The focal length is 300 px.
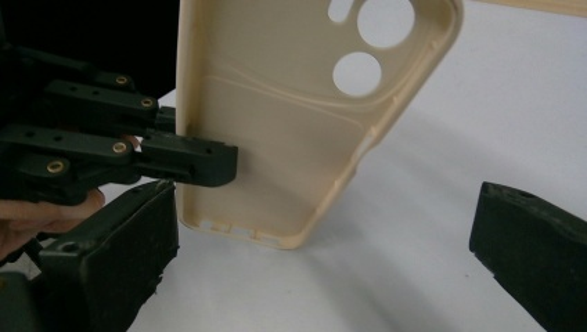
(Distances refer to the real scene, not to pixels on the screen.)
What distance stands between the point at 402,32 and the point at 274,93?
26.8 centimetres

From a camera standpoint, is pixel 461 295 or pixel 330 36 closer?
pixel 330 36

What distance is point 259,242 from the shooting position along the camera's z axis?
0.200 meters

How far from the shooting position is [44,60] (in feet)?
0.471

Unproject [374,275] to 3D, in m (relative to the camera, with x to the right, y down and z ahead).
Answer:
(0.050, 0.067, 0.183)

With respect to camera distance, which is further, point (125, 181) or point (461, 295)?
point (461, 295)

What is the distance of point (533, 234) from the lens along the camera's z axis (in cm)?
6.8

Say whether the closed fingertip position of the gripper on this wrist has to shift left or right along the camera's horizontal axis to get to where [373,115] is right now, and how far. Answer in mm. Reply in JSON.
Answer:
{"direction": "right", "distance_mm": 24}

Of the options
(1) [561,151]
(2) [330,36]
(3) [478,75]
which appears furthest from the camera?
(3) [478,75]

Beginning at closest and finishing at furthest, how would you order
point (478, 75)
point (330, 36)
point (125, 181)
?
point (330, 36)
point (125, 181)
point (478, 75)

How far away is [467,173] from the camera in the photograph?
0.668 ft

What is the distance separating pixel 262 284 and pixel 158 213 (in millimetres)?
151

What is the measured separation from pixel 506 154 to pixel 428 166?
4.9 cm

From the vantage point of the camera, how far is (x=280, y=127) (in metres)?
0.133

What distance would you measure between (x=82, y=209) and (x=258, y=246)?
119mm

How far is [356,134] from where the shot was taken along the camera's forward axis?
0.132 m

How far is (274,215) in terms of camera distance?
0.580ft

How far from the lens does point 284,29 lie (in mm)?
105

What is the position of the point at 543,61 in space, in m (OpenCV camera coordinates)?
(0.199, -0.083, 0.238)

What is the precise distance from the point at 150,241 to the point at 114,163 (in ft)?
0.219

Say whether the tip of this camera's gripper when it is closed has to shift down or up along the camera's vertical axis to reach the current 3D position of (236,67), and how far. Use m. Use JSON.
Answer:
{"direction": "up", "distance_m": 0.045}

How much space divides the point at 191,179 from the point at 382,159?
15.2cm

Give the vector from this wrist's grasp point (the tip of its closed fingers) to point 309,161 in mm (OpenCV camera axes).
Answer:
(-1, -9, 33)

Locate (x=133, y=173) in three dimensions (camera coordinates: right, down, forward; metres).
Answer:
(-0.068, 0.003, 0.128)

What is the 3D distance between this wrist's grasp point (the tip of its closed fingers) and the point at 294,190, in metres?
0.049

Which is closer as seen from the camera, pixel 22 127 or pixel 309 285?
pixel 22 127

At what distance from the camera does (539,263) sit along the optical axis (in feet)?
0.223
